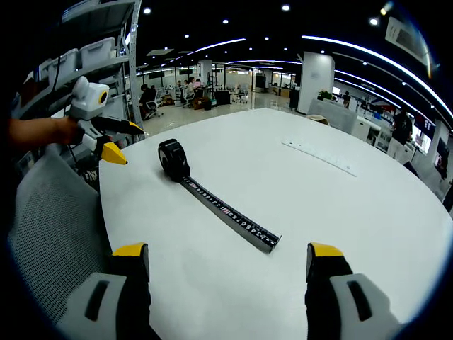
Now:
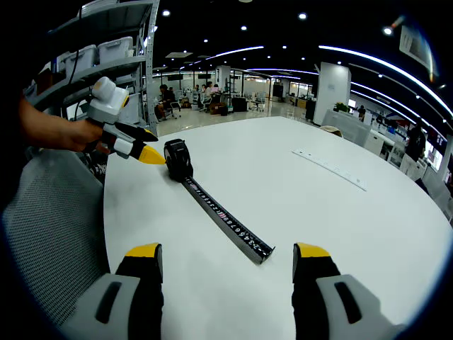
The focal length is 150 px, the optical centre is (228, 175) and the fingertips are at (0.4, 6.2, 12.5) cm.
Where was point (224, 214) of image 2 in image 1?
[228, 210]
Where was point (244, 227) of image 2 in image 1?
[249, 220]
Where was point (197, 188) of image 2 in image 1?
[197, 187]
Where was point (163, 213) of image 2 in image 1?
[164, 213]
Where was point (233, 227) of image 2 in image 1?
[239, 221]
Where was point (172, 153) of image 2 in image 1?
[168, 154]
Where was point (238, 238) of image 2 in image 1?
[245, 231]
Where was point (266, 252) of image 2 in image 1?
[274, 242]
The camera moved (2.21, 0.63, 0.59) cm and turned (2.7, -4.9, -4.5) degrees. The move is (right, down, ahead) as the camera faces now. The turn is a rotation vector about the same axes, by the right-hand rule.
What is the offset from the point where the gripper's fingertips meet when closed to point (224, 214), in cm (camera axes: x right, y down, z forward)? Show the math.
Match in image 1: (228, 210)
Lens distortion: small
Corrected for the turn = (228, 210) rotated by (-2.7, 4.9, 4.5) degrees = (238, 218)
Shift in x = 238 - 224 = 14 px
Pixels from centre = 238 - 228 = 10 px
Depth = (focal length * move right - pixels from centre * move ahead) / shift = (150 * 2.21 - 10 * 0.59) / 14 = (331.5 - 5.9) / 14 = 325.6 / 14 = 23.3 cm
Right of the camera ≈ -0.8 cm
Down from the camera ≈ 6.3 cm
Offset = (right, down, depth) - fingertips = (-0.8, 6.3, 23.3) - (0.4, 6.2, 12.5) = (-1.2, 0.1, 10.8) cm
Would closing now pinch that exact spot? no
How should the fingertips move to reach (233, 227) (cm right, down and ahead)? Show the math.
Match in image 1: (239, 221)
Lens distortion: small
Corrected for the turn = (239, 221) rotated by (-2.7, 4.9, 4.5) degrees = (248, 231)
Shift in x = 248 - 233 = 15 px
Pixels from centre = 248 - 228 = 20 px
Depth = (focal length * move right - pixels from centre * move ahead) / shift = (150 * 2.21 - 20 * 0.59) / 15 = (331.5 - 11.8) / 15 = 319.7 / 15 = 21.3 cm
Right of the camera ≈ 0.7 cm
Down from the camera ≈ 7.7 cm
Offset = (right, down, depth) - fingertips = (0.7, 7.7, 21.3) - (0.4, 6.2, 12.5) = (0.3, 1.5, 8.8) cm
Would closing now pinch that exact spot? no
